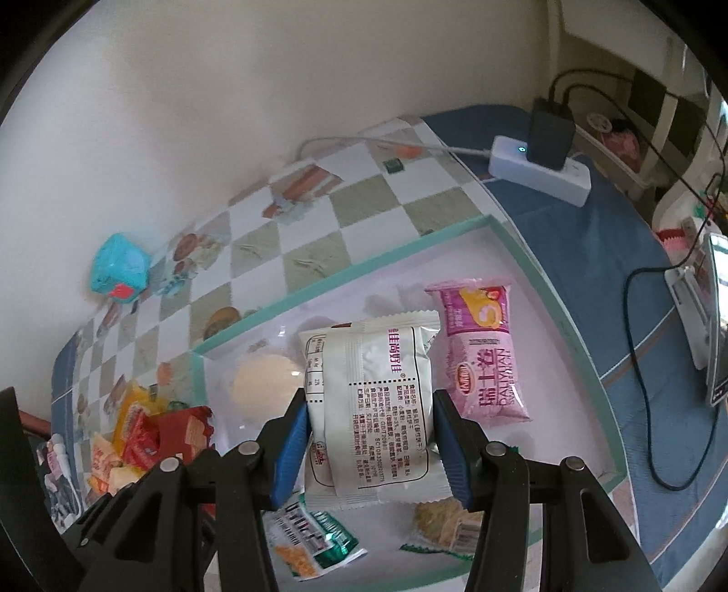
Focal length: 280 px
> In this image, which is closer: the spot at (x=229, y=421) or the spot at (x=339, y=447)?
the spot at (x=339, y=447)
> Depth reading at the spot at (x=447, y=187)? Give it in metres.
0.259 metres
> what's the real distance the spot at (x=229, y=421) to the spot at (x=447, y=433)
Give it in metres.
0.204 metres
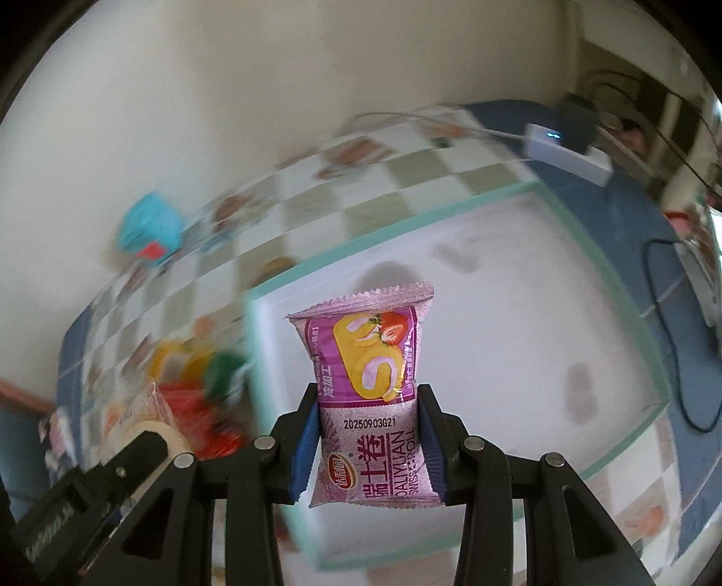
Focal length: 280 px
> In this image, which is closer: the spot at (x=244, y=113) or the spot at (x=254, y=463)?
the spot at (x=254, y=463)
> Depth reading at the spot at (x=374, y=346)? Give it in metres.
0.104 metres
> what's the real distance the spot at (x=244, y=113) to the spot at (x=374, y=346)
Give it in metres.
0.367 metres
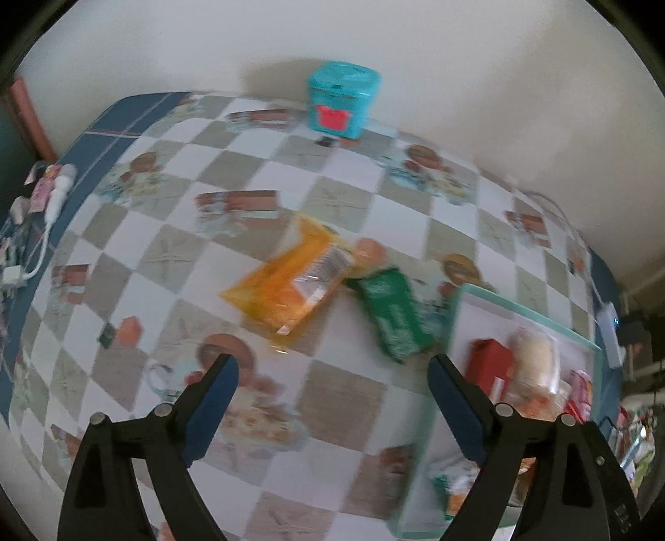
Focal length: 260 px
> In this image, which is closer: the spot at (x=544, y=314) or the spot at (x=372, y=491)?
the spot at (x=372, y=491)
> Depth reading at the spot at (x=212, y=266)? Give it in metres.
0.218 metres
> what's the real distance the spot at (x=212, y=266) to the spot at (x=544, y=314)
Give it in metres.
0.385 metres
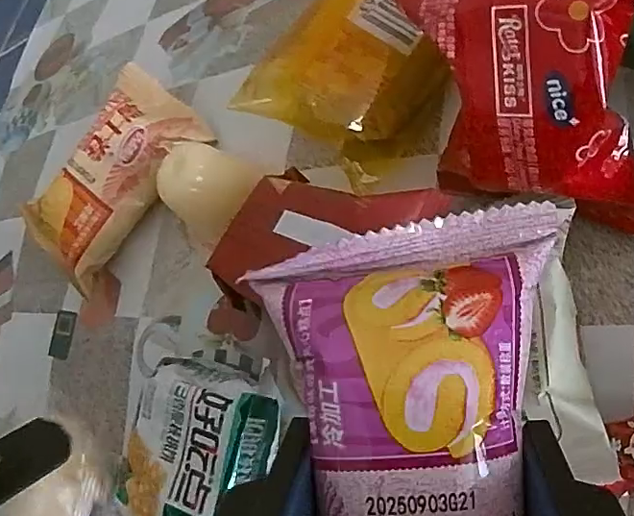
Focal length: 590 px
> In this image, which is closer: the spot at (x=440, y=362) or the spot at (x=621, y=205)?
the spot at (x=440, y=362)
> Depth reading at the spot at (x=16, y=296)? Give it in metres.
0.322 metres
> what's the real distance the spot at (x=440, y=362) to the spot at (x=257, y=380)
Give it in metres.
0.112 metres
